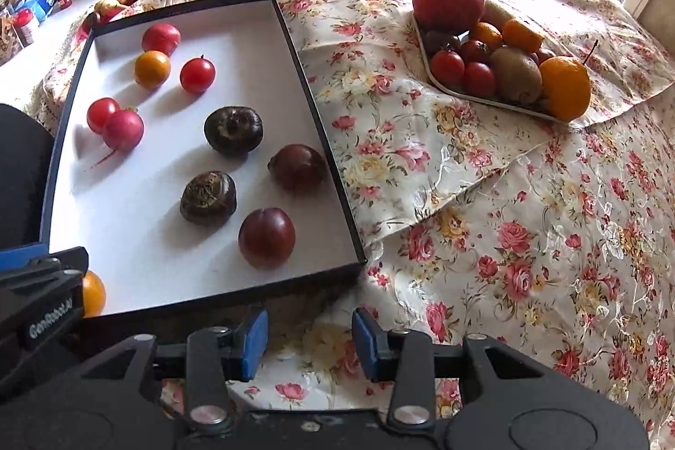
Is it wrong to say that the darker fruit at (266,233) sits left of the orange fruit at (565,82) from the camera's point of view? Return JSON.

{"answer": "no"}

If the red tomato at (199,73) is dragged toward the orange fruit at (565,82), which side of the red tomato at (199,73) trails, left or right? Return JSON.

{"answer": "left"}

